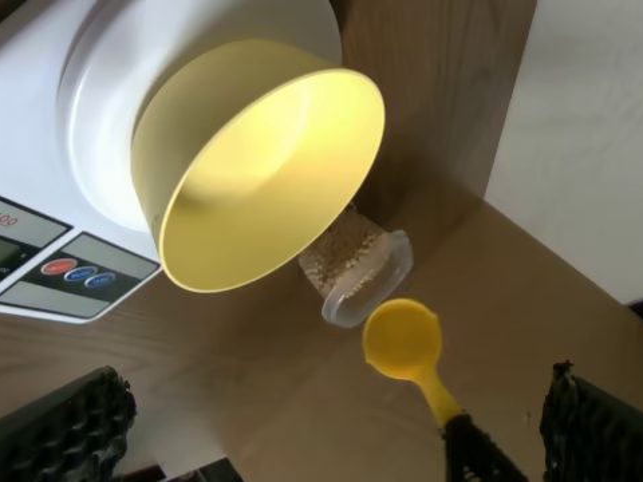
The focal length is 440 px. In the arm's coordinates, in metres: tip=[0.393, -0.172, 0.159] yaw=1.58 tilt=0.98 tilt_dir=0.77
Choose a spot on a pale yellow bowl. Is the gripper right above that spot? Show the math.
Pale yellow bowl: pixel (260, 127)
Where the gripper would land: (20, 64)
Error right in the image ≈ 0.068 m
Error up in the image ≈ -0.067 m
Image right, in the arm's axes = (cos(yaw), sin(yaw)) = (cos(1.58), sin(1.58)) = (-0.009, 1.000)
Image up, in the arm's axes = (-sin(yaw), cos(yaw)) = (-1.000, -0.009)
Move = error right × image right + error up × image up = 0.068 × (-0.009, 1.000) + (-0.067) × (-1.000, -0.009) = (0.066, 0.069) m
Goal = tip + move = (0.393, -0.172) + (0.066, 0.069) = (0.459, -0.103) m
Distance to move = √(0.066² + 0.069²) = 0.095 m
Lined up (within 0.02 m)? 0.095 ≥ 0.02, so no
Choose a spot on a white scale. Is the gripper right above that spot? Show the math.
White scale: pixel (34, 245)
Where the gripper would land: (20, 64)
Error right in the image ≈ -0.045 m (as if seen from straight overhead; perspective puts the point's pixel right of the landing spot)
Error up in the image ≈ -0.078 m
Image right, in the arm's axes = (cos(yaw), sin(yaw)) = (cos(1.58), sin(1.58)) = (-0.009, 1.000)
Image up, in the arm's axes = (-sin(yaw), cos(yaw)) = (-1.000, -0.009)
Move = error right × image right + error up × image up = -0.045 × (-0.009, 1.000) + (-0.078) × (-1.000, -0.009) = (0.078, -0.044) m
Goal = tip + move = (0.393, -0.172) + (0.078, -0.044) = (0.471, -0.216) m
Distance to move = √(0.078² + (-0.044)²) = 0.090 m
Lined up (within 0.02 m)? 0.090 ≥ 0.02, so no
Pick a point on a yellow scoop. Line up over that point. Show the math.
Yellow scoop: pixel (402, 340)
Where the gripper would land: (20, 64)
Error right in the image ≈ 0.095 m
Error up in the image ≈ -0.275 m
Image right, in the arm's axes = (cos(yaw), sin(yaw)) = (cos(1.58), sin(1.58)) = (-0.009, 1.000)
Image up, in the arm's axes = (-sin(yaw), cos(yaw)) = (-1.000, -0.009)
Move = error right × image right + error up × image up = 0.095 × (-0.009, 1.000) + (-0.275) × (-1.000, -0.009) = (0.274, 0.097) m
Goal = tip + move = (0.393, -0.172) + (0.274, 0.097) = (0.667, -0.075) m
Distance to move = √(0.274² + 0.097²) = 0.291 m
Lined up already (within 0.02 m)? 0.291 ≥ 0.02, so no
